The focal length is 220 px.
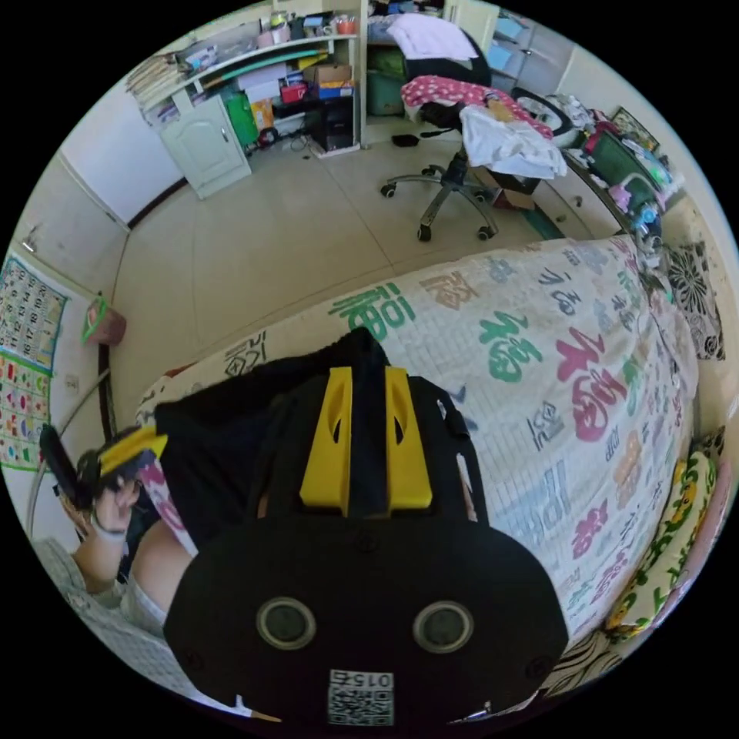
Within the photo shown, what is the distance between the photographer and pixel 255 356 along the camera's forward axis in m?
0.212

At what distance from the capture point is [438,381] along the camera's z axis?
0.703 ft

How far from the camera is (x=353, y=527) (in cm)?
4.7

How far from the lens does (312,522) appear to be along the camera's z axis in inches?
1.87

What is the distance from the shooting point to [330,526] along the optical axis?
4.7cm

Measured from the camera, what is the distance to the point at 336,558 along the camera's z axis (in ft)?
0.132

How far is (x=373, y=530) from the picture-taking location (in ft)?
0.153

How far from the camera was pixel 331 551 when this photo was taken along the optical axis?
0.042 metres
